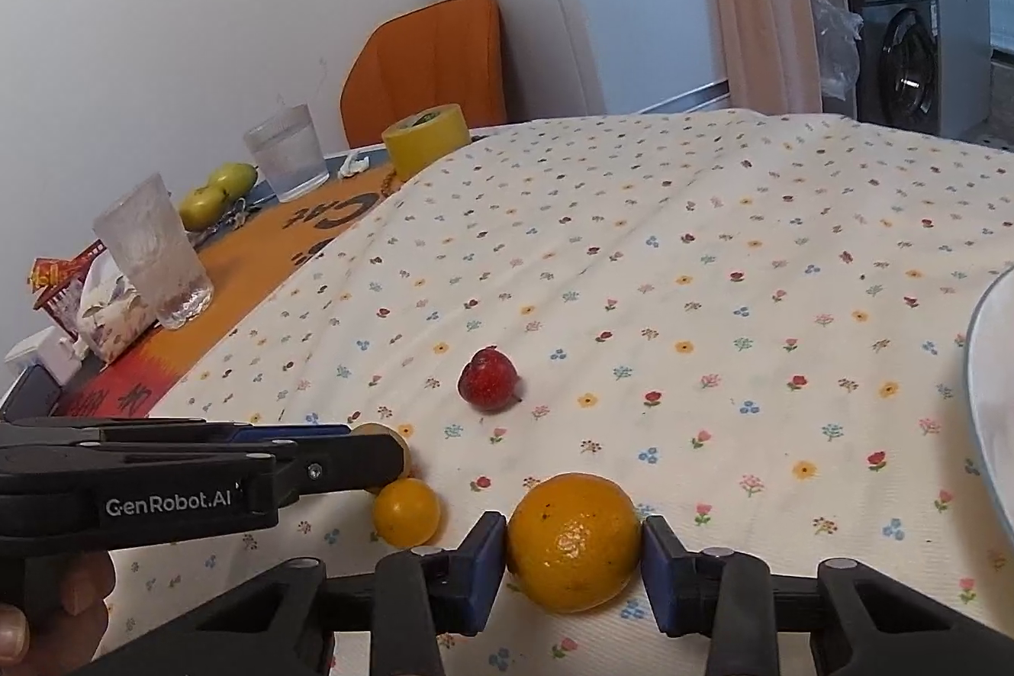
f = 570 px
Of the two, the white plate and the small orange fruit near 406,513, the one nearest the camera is the white plate.
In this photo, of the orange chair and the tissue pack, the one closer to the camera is the tissue pack.
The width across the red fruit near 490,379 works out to 2.5 cm.
